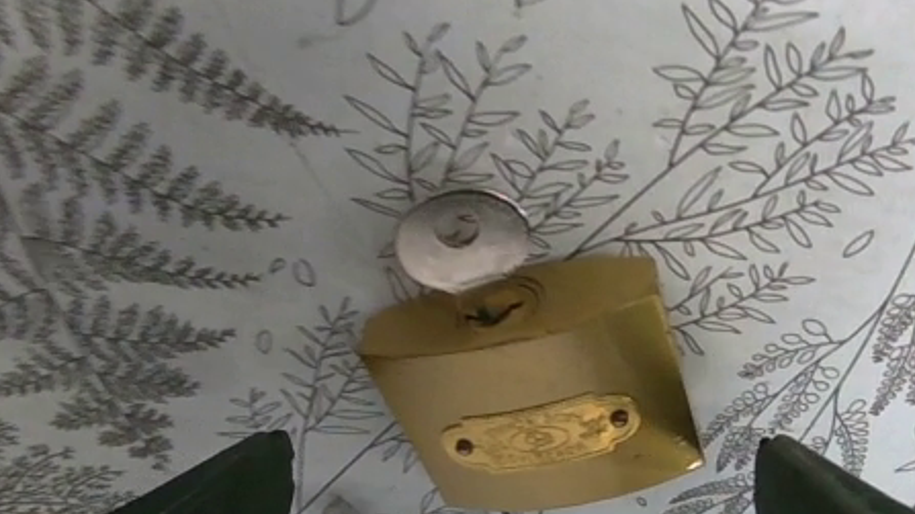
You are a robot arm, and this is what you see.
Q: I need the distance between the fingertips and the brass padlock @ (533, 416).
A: 1.4 centimeters
